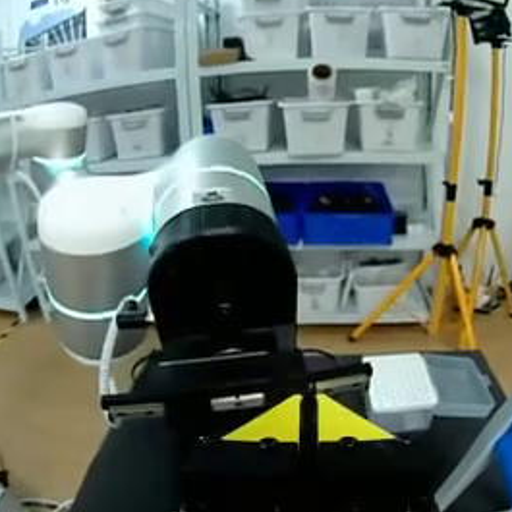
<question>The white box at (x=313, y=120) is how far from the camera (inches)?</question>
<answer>63.7 inches</answer>
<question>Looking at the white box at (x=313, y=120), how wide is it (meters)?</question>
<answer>0.242 meters</answer>
